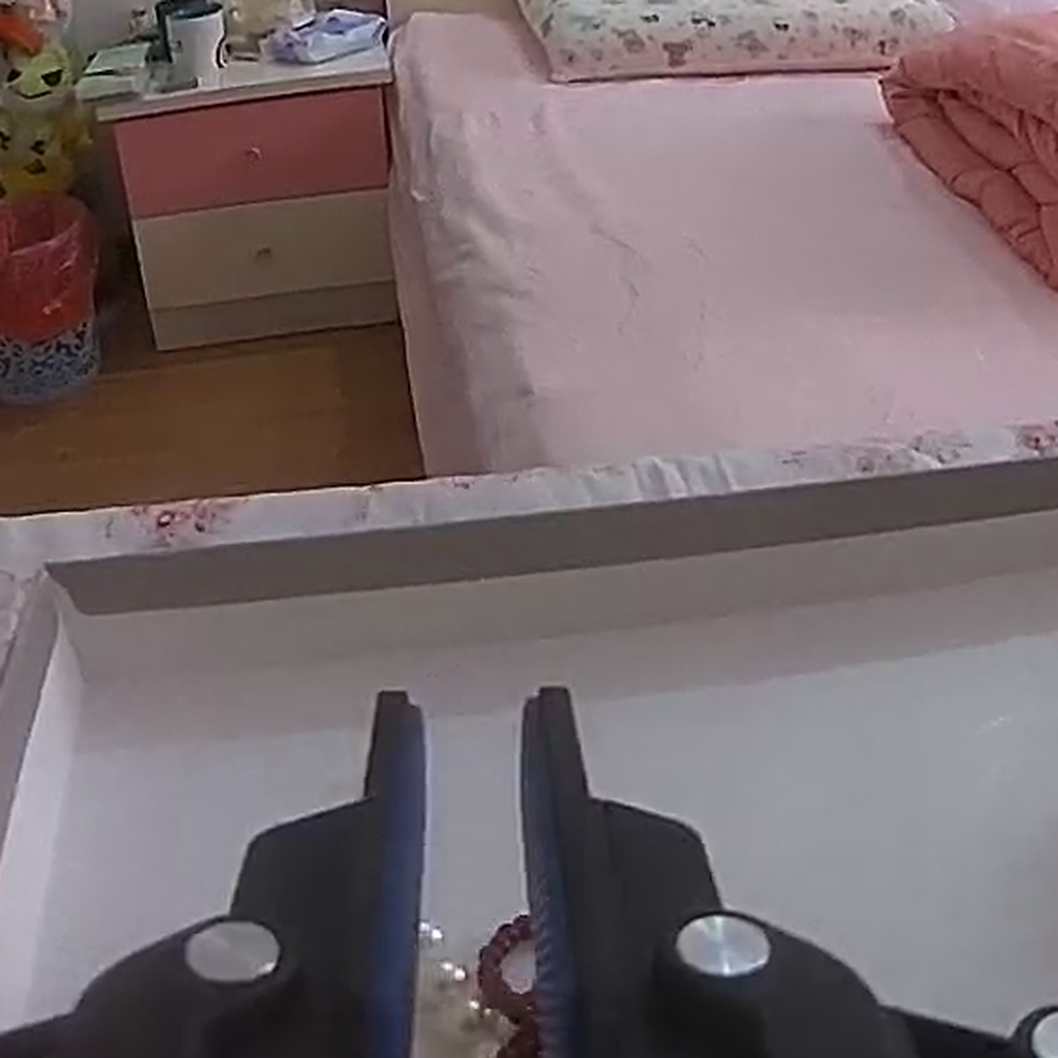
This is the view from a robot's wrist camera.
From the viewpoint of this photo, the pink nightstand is 180.1 cm away.
